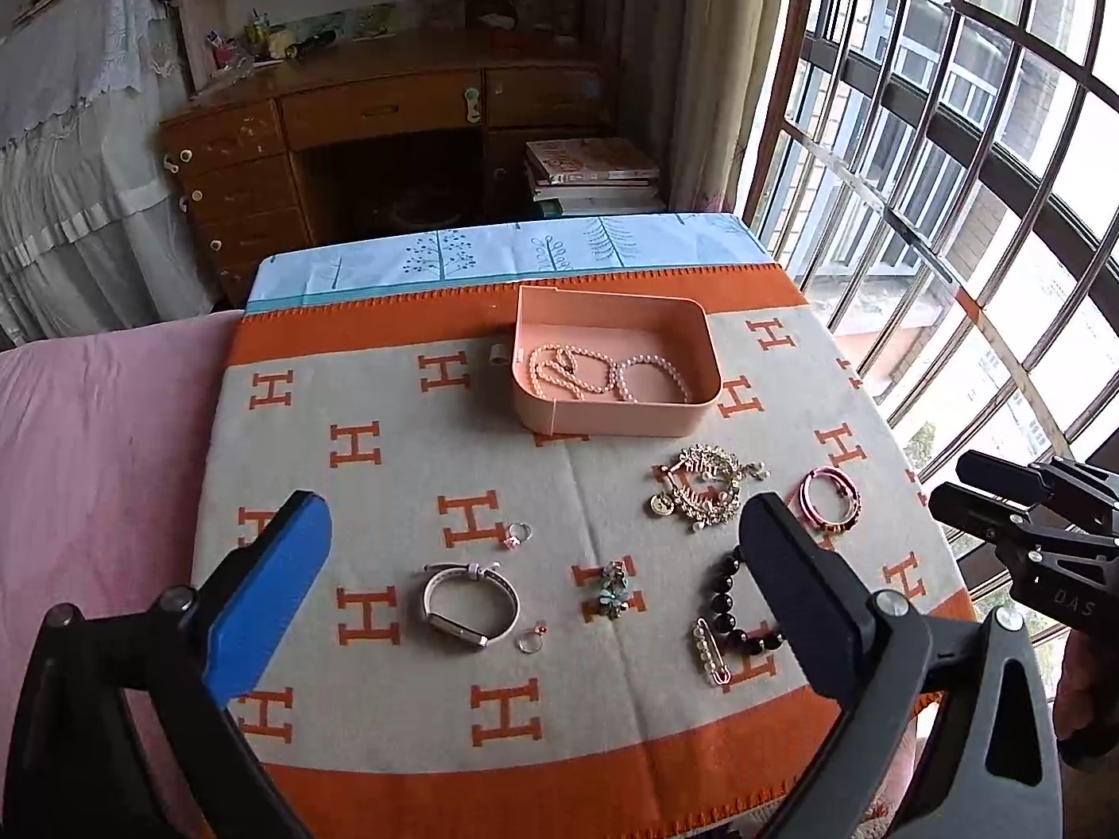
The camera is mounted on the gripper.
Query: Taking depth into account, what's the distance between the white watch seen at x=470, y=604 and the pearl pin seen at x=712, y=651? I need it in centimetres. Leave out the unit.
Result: 17.5
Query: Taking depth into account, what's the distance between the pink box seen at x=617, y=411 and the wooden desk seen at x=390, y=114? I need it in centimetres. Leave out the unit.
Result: 96.6
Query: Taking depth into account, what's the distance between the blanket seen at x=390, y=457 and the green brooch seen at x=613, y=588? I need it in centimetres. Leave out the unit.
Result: 20.2
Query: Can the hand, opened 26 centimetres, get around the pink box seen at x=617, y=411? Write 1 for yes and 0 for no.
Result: 1
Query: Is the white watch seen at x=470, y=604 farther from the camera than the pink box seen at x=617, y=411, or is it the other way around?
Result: pink box
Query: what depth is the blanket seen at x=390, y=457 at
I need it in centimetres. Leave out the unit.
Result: 38.3
